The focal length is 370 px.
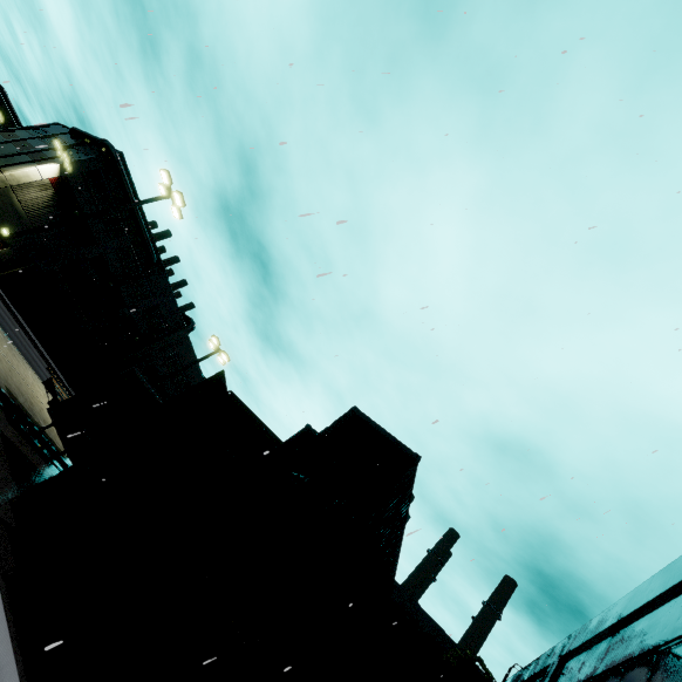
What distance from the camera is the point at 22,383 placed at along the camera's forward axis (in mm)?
17334

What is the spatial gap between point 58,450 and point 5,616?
39.3 ft

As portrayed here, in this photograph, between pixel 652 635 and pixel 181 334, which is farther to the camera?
pixel 181 334

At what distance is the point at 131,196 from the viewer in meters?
39.2

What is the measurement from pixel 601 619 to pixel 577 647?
155 cm

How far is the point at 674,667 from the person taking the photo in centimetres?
722

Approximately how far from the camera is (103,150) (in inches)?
1463

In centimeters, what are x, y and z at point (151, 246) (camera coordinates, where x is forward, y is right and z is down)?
(4284, -2146, -1062)

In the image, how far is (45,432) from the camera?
1546 centimetres

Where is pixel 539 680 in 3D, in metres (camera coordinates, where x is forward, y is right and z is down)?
(14.58, 7.89, 13.48)

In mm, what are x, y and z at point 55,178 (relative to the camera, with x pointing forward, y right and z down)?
(35409, -26650, -15095)

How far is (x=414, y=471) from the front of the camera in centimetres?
1039

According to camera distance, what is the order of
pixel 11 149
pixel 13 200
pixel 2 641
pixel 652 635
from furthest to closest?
pixel 11 149
pixel 13 200
pixel 652 635
pixel 2 641

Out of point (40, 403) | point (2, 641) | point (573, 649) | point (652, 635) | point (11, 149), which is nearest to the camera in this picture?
point (2, 641)

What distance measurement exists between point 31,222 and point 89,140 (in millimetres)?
10590

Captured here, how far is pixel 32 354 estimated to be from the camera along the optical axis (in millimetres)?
30629

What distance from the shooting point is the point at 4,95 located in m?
77.0

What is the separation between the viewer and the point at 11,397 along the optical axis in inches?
528

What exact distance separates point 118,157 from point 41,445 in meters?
33.0

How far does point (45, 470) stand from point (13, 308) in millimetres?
30992

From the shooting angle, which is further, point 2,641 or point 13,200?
point 13,200

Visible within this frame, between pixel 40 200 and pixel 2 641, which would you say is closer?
pixel 2 641

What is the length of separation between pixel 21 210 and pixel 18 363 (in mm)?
23916
